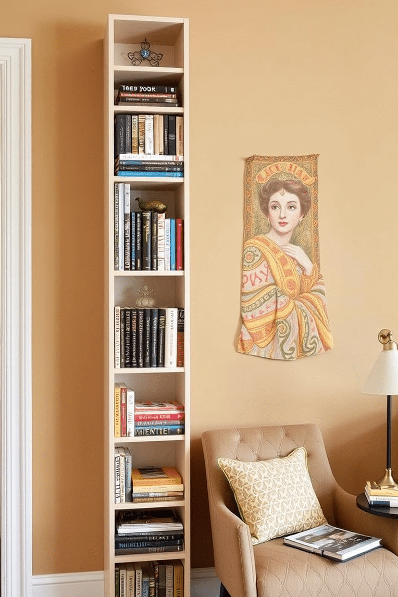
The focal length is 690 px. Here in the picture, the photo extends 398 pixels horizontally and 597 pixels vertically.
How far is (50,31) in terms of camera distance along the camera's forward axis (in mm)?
2950

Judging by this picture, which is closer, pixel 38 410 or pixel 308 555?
pixel 308 555

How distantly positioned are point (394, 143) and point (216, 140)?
845 millimetres

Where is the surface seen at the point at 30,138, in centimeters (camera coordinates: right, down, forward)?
(-71, -67, 291)

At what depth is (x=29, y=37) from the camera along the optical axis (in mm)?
2936

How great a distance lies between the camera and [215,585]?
3.00 metres

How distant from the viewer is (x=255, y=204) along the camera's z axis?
3.07 metres

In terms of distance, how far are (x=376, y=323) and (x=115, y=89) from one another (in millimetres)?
1571

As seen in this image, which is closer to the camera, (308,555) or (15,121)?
(308,555)

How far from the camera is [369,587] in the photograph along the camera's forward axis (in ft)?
7.80

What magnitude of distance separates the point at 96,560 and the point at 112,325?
1.06m

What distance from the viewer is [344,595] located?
2.34 metres

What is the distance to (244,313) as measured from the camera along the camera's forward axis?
10.1 feet

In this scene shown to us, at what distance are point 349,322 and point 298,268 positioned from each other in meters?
0.35

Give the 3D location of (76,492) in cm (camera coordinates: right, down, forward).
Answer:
(-53, 84, 296)

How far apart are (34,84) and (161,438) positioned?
5.18ft

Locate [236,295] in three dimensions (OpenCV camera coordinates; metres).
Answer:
(0.17, -0.01, 3.07)

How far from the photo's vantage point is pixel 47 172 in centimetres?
294

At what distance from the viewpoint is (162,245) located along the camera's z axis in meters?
2.79

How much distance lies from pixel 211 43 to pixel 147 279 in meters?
1.08
